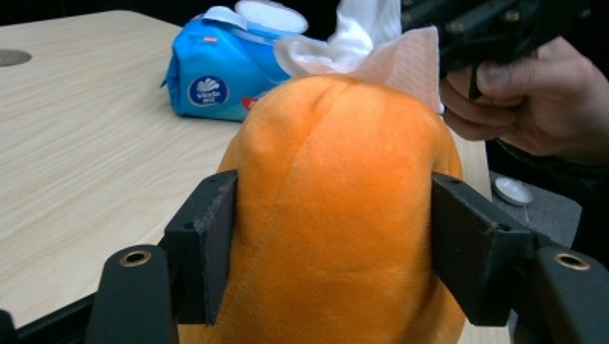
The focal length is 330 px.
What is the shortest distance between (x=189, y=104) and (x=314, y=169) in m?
0.257

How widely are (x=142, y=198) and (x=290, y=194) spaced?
184mm

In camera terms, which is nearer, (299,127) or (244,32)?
(299,127)

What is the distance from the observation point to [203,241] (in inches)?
2.65

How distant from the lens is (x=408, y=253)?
0.272 ft

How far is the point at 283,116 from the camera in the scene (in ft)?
0.298

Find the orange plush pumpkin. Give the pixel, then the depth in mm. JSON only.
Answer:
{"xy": [343, 218], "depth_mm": 81}

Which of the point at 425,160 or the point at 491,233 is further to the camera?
the point at 425,160

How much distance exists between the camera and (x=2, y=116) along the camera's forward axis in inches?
10.56

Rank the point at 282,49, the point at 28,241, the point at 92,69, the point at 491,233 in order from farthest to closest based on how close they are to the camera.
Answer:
the point at 92,69 > the point at 28,241 > the point at 282,49 > the point at 491,233

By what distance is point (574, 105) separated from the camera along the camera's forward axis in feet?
0.603

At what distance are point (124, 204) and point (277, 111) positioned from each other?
0.177m

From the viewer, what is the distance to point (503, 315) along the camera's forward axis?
73 mm

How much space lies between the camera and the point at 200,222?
6.9 centimetres

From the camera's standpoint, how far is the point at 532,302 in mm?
66

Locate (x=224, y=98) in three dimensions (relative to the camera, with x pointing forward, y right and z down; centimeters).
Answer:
(30.7, -7.5, -6.9)

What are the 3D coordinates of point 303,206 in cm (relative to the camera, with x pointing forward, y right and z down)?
(8.2, 0.0, 0.8)

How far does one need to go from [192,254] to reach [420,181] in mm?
59
